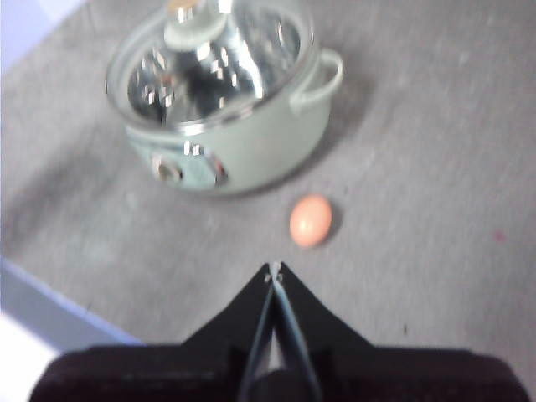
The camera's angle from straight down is 34°.
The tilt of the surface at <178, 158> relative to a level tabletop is 78°.
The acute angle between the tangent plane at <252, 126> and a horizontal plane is 86°.
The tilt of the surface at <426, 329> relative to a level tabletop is 0°.
